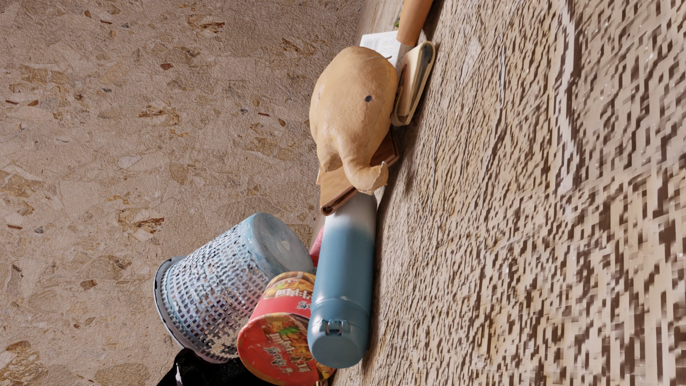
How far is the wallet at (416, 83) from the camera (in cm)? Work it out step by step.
Opposite edges: (426, 41), (395, 126)
Real size ≈ 9.9 cm
Size in the image = √((426 − 395)² + (126 − 41)²) = 90 px
Focal length ≈ 490 px
Distance = focal length × real size / size in the image = 490 × 9.9 / 90 = 53.9 cm
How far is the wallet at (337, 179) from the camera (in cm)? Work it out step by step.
Opposite edges: (319, 201), (395, 139)
Real size ≈ 11.6 cm
Size in the image = √((395 − 319)² + (201 − 139)²) = 98 px
Distance = focal length × real size / size in the image = 490 × 11.6 / 98 = 58.0 cm
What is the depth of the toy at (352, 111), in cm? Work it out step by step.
Opposite edges: (367, 48), (353, 187)
Real size ≈ 15.4 cm
Size in the image = √((367 − 353)² + (187 − 48)²) = 140 px
Distance = focal length × real size / size in the image = 490 × 15.4 / 140 = 53.9 cm
